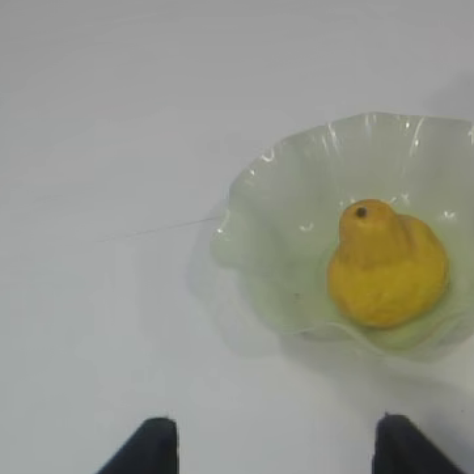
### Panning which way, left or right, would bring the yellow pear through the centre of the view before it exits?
right

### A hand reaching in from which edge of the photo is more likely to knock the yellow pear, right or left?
right

